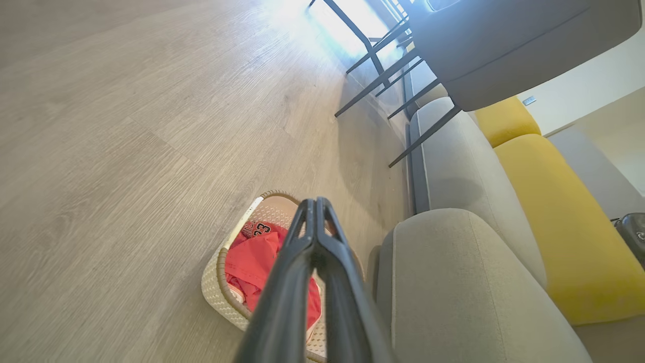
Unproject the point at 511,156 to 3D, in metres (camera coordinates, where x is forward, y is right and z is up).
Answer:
(1.700, 1.342, 0.113)

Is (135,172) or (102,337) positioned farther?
(135,172)

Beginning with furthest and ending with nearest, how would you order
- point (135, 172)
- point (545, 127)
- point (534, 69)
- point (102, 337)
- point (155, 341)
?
point (545, 127)
point (534, 69)
point (135, 172)
point (155, 341)
point (102, 337)

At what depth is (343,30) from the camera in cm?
173.8

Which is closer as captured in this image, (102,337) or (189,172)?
(102,337)

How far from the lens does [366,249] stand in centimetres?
82.3

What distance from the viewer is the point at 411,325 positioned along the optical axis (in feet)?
1.791

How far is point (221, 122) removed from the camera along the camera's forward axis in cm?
66.9

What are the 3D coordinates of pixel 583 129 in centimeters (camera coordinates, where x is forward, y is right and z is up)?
(193.5, 218.2, 35.3)

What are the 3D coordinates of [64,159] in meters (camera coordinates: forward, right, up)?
(0.396, -0.433, 0.022)

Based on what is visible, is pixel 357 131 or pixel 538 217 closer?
pixel 357 131

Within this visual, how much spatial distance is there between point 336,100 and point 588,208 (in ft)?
4.698

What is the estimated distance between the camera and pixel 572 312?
1.028 meters

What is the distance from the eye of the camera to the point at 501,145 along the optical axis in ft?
6.016

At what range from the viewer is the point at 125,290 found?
371mm

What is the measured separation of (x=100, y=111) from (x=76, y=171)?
140 millimetres

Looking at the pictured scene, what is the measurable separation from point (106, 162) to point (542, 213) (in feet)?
6.081

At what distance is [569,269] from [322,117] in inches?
52.16

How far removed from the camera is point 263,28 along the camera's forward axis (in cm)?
103.8

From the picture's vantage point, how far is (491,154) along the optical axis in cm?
131.0

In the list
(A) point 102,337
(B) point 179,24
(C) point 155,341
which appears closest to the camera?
(A) point 102,337

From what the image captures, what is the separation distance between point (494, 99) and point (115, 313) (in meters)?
1.268

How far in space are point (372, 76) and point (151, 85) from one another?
1.384 meters
